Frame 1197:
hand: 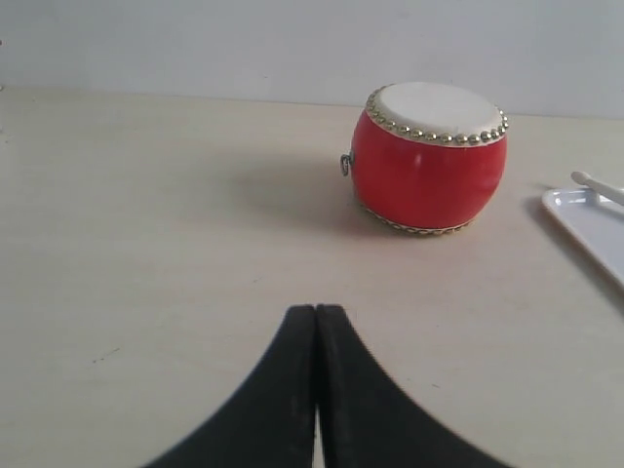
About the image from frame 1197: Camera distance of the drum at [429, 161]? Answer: 384 millimetres
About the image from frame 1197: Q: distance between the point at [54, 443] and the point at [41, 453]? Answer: 8 millimetres
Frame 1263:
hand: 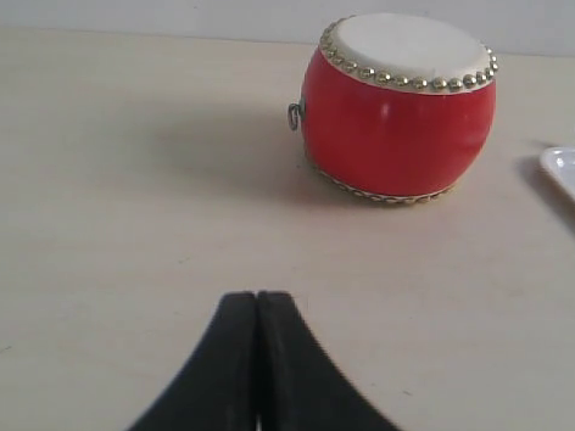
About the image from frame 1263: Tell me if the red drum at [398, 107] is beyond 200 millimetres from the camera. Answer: yes
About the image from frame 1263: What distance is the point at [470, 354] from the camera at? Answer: 345 millimetres
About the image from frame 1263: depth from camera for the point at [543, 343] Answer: 357 millimetres
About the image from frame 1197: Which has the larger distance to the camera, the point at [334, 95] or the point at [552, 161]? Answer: the point at [334, 95]
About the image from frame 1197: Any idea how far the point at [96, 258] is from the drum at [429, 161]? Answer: 277 millimetres
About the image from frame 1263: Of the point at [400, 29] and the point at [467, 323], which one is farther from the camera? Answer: the point at [400, 29]
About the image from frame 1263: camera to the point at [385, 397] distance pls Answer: 317 millimetres
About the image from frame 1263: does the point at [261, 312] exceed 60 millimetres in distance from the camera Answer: yes
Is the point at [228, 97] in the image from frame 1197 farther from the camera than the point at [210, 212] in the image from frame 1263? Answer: yes
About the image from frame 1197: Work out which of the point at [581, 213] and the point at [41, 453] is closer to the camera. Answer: the point at [41, 453]
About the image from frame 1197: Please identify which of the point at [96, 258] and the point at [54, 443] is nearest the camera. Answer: the point at [54, 443]
